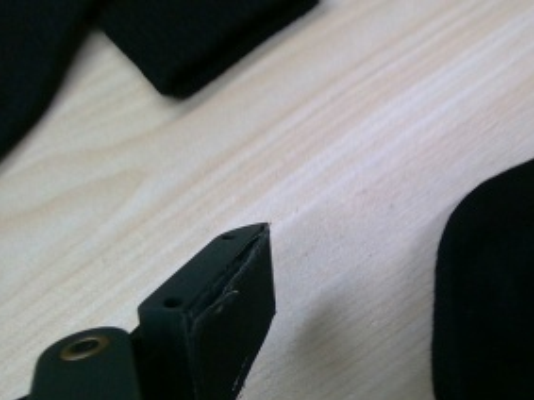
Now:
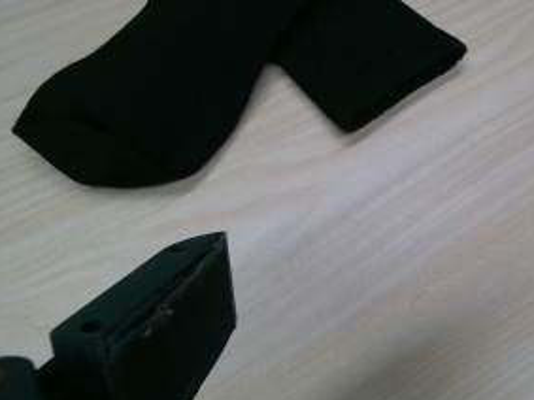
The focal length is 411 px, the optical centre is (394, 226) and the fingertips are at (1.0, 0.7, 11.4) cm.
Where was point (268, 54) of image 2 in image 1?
[82, 16]
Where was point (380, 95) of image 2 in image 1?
[205, 48]
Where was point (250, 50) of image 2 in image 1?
[57, 11]
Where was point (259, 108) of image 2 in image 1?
[80, 83]
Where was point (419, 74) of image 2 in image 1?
[260, 17]
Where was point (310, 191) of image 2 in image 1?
[128, 175]
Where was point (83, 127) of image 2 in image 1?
out of view
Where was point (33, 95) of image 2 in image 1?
out of view
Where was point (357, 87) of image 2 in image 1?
[182, 41]
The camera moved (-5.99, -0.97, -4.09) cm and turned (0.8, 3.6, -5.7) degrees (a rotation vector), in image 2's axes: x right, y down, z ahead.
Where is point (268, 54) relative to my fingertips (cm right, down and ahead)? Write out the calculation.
Match in image 1: (82, 16)
Lens distortion: small
With the camera's turn undone = (82, 16) rotated by (-0.8, -3.6, 5.7) degrees = (66, -20)
Parallax in x = 66 − 268 = -202 px
Pixels from centre = 66 − 394 = -328 px
Depth = (focal length × move right − pixels from centre × move ahead) / parallax = (411 × (-5.99) − (-328) × (-4.09)) / (-202) = (-2461.89 − 1341.52) / (-202) = -3803.41 / (-202) = 18.8 cm
Right of the camera = (x − centre x) × depth / focal length = (268 − 394) × 18.8 / 411 = -5.8 cm
Down from the camera = (y − centre y) × depth / focal length = (54 − 226) × 18.8 / 411 = -7.9 cm
Offset = (right, down, depth) − fingertips = (-5.8, -7.9, 18.8) − (1.0, 0.7, 11.4) = (-6.8, -8.6, 7.4) cm
Would the fingertips close on that exact spot? no
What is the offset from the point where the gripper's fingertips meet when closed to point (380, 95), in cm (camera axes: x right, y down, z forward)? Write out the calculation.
Match in image 1: (205, 48)
Lens distortion: small
With the camera's turn undone = (205, 48) rotated by (-0.8, -3.6, 5.7) degrees = (193, 30)
Parallax in x = 193 − 380 = -187 px
Pixels from centre = 193 − 394 = -201 px
Depth = (focal length × move right − pixels from centre × move ahead) / parallax = (411 × (-5.99) − (-201) × (-4.09)) / (-187) = (-2461.89 − 822.09) / (-187) = -3283.98 / (-187) = 17.6 cm
Right of the camera = (x − centre x) × depth / focal length = (380 − 394) × 17.6 / 411 = -0.6 cm
Down from the camera = (y − centre y) × depth / focal length = (95 − 226) × 17.6 / 411 = -5.6 cm
Offset = (right, down, depth) − fingertips = (-0.6, -5.6, 17.6) − (1.0, 0.7, 11.4) = (-1.6, -6.3, 6.2) cm
Would the fingertips close on that exact spot? no
